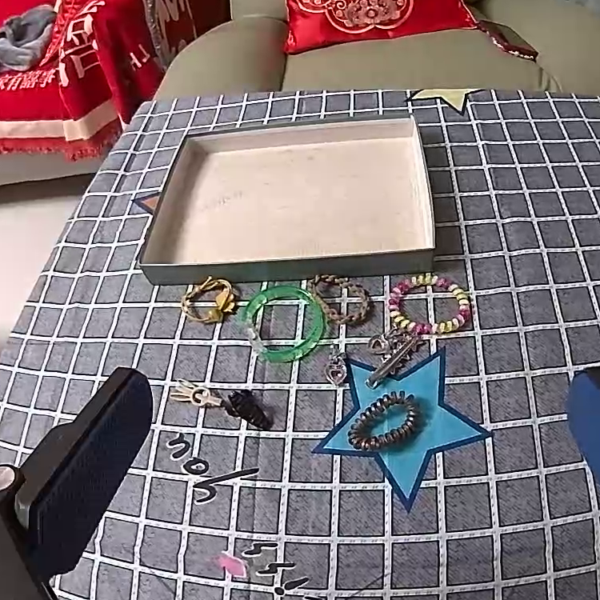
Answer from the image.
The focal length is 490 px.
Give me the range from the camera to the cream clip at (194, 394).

395 millimeters.

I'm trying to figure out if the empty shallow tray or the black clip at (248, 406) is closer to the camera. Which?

The black clip.

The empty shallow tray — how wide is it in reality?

304 millimeters.

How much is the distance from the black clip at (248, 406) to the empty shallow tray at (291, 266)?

140 millimeters.

